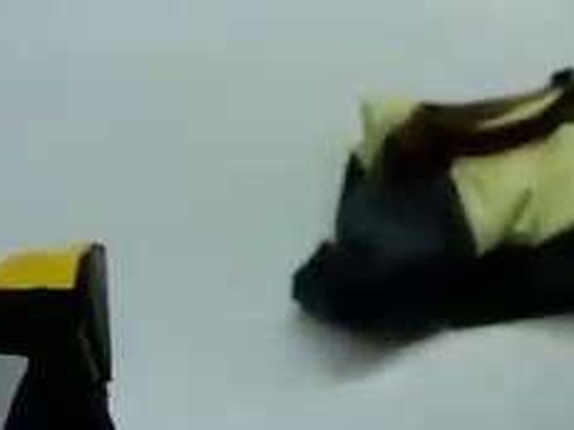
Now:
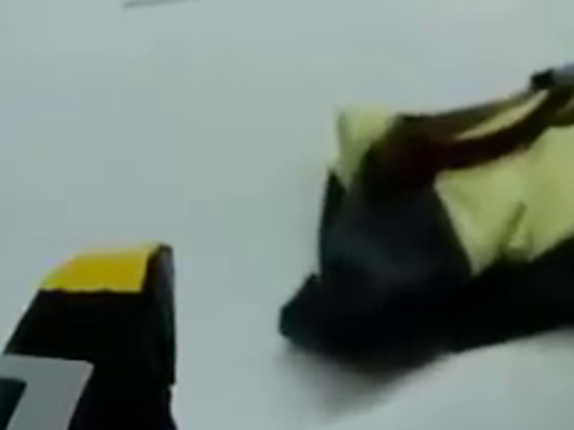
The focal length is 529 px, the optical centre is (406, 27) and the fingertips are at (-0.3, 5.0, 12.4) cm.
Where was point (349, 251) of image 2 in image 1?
[363, 227]
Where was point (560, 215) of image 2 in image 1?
[567, 204]
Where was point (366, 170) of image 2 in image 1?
[387, 153]
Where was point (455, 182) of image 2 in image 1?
[470, 169]
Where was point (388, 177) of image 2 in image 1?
[407, 161]
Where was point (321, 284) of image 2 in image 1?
[334, 253]
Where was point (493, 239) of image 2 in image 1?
[499, 223]
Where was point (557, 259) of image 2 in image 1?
[559, 246]
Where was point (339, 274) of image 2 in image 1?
[352, 248]
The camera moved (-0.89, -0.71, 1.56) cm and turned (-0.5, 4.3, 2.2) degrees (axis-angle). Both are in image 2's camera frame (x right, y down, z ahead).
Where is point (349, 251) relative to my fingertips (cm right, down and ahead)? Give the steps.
Same point in image 1: (363, 227)
Lens distortion: too large to triangulate
Estimated depth ~ 21.1 cm
Right of the camera ~ -2.5 cm
Down from the camera ~ 9.6 cm
Offset = (right, down, depth) - fingertips = (-2.5, 9.6, 21.1) - (-0.3, 5.0, 12.4) = (-2.2, 4.6, 8.7) cm
If I closed now, would that point be between the fingertips? no
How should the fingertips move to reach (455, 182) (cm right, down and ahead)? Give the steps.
Same point in image 1: (470, 169)
Lens distortion: small
With the camera's turn undone = (470, 169) rotated by (0.5, -4.3, -2.2) degrees = (435, 161)
Disparity in y = 161 - 182 = -21 px
Pixels from centre = 161 - 27 = 134 px
Depth = (focal length * move down - pixels from centre * move ahead) / disparity = (529 * (-0.71) - 134 * 1.56) / (-21) = (-375.59 - 209.04) / (-21) = -584.63 / (-21) = 27.8 cm
Right of the camera ~ 2.7 cm
Down from the camera ~ 8.5 cm
Offset = (right, down, depth) - fingertips = (2.7, 8.5, 27.8) - (-0.3, 5.0, 12.4) = (3.0, 3.5, 15.4) cm
If I closed now, would that point be between the fingertips? no
